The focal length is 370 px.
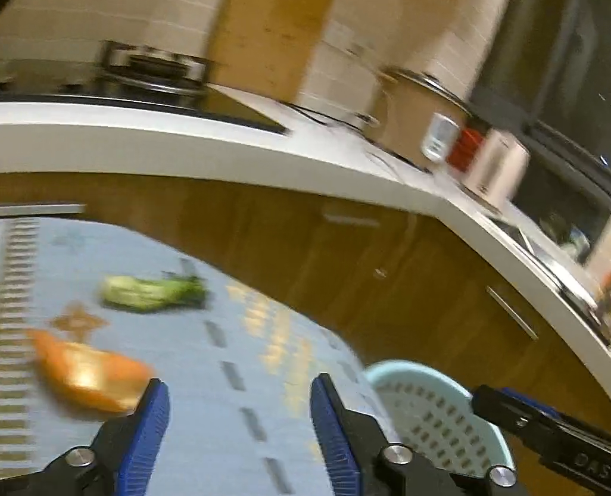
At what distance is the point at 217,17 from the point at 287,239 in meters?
0.656

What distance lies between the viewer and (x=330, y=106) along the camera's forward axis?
116.3 centimetres

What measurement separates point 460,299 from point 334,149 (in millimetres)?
401

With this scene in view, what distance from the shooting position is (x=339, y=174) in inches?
20.43

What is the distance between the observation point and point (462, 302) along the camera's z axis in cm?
72.1

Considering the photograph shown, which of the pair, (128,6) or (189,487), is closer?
(189,487)

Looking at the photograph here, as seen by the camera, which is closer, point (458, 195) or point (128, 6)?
point (128, 6)

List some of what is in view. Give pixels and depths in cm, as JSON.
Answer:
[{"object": "patterned desk", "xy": [218, 437], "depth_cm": 20.0}]

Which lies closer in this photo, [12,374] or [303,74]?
[12,374]

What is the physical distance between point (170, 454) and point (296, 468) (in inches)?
3.19

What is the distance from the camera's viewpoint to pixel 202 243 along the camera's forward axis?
472 millimetres

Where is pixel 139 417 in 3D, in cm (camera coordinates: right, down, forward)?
(-4.4, 4.6, 8.4)

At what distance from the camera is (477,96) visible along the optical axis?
1259 mm

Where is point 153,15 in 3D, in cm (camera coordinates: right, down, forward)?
(-32.8, -57.9, 70.1)

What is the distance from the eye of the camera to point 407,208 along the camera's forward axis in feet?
2.239

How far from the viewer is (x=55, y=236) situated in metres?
0.282

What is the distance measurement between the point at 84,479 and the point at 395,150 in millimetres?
957

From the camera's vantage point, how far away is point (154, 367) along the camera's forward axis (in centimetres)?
22.3
